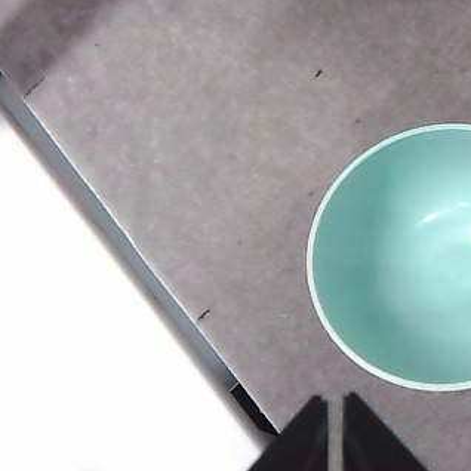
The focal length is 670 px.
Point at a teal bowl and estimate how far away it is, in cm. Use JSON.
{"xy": [446, 251], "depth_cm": 33.9}
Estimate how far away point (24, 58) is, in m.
0.479
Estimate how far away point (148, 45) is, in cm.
44.7
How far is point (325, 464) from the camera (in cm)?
10.5
